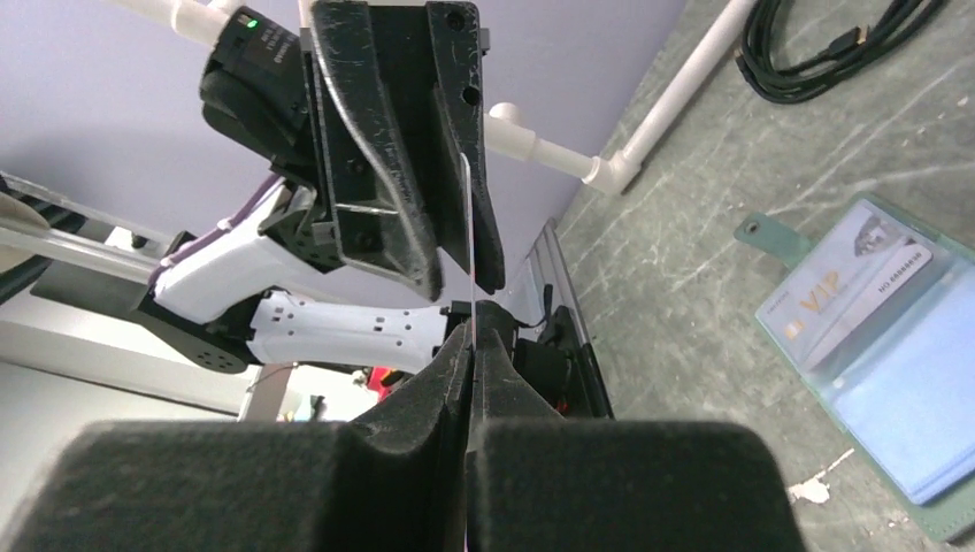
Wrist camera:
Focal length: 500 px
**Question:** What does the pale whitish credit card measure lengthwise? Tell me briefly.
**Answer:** Roughly 9.0 cm.

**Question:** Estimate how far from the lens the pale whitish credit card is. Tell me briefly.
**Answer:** About 26.6 cm.

